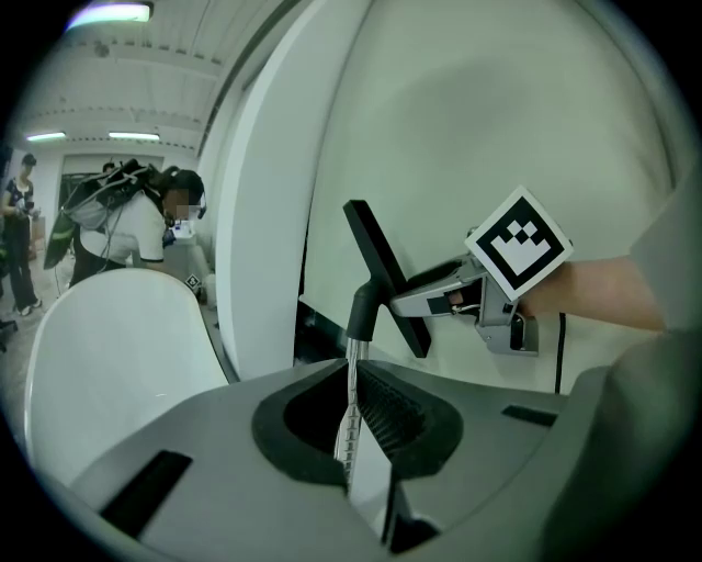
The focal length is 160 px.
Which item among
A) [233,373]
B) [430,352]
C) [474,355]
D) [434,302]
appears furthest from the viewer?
[233,373]

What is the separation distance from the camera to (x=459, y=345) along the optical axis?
0.213 metres

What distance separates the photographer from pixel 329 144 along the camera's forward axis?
1.150ft

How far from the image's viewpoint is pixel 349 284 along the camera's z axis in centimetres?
34.5

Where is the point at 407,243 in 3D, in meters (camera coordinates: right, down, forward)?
(0.090, -0.061, 0.256)

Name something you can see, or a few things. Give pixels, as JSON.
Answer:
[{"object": "thin silver metal wand", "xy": [353, 372]}]

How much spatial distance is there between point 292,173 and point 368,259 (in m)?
0.312

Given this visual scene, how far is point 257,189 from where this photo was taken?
0.305m

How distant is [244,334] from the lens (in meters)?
0.373

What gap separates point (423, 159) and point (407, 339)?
293mm

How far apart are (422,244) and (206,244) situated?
1.416 metres

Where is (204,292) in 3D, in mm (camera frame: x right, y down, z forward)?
(-798, 65, 721)

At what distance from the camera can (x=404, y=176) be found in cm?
25.1

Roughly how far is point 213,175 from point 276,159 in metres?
1.377

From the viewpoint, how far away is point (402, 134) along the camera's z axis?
0.245m

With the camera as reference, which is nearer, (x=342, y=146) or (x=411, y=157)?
(x=411, y=157)

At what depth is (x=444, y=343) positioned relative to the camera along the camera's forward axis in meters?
0.226

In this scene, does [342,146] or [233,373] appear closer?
[342,146]
